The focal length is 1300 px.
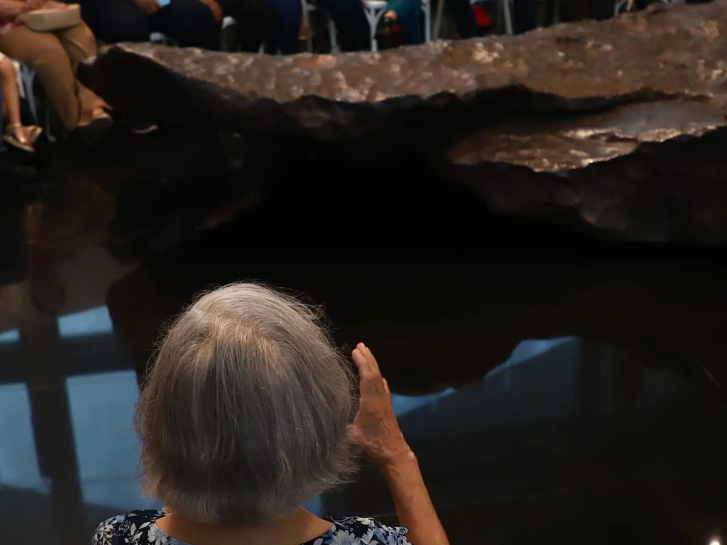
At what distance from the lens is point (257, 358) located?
47.6 inches

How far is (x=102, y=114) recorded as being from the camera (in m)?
5.62

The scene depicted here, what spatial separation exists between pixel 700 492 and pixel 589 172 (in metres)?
1.40

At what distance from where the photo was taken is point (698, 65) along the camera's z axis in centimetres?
430

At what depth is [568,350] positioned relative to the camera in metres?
3.64

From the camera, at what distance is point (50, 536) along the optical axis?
9.63ft

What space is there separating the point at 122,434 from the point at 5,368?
1.81 ft

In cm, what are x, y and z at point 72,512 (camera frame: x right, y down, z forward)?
(-67, 55, 301)

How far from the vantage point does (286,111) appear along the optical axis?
4.14 meters

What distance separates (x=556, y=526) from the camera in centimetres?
289

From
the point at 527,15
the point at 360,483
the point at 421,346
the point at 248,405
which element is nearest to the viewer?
the point at 248,405

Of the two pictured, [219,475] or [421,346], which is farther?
[421,346]

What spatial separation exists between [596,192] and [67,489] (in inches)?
76.6

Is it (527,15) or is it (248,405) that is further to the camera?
(527,15)

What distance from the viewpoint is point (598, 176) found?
13.5 ft

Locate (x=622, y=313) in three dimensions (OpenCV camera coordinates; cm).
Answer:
(77, 12, 383)

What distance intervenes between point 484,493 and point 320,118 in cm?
158

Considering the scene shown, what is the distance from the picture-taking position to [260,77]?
4188mm

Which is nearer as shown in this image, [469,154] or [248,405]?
[248,405]

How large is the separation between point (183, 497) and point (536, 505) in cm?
185

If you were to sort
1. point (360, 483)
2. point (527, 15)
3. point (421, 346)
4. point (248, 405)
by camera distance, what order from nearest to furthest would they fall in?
1. point (248, 405)
2. point (360, 483)
3. point (421, 346)
4. point (527, 15)

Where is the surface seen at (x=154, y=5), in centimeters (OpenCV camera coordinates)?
(-88, -112, 549)

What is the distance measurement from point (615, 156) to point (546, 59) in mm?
503
